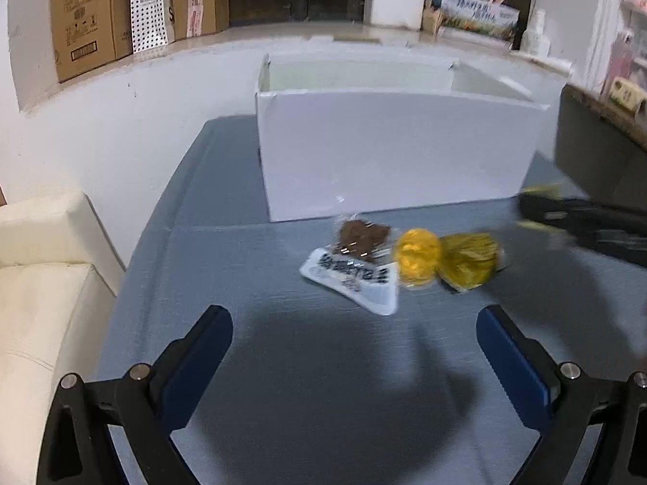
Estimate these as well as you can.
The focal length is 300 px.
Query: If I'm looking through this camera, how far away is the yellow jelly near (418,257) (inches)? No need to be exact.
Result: 8 in, roughly.
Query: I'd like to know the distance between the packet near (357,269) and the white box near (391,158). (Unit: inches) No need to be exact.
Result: About 4 in, straight-line.
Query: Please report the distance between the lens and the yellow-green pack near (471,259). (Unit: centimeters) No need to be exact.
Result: Somewhere near 21 cm.
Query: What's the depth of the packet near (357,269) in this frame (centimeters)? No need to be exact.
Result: Somewhere near 22 cm.
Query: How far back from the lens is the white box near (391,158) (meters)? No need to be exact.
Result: Approximately 0.24 m.
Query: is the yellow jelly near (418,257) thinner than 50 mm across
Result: yes
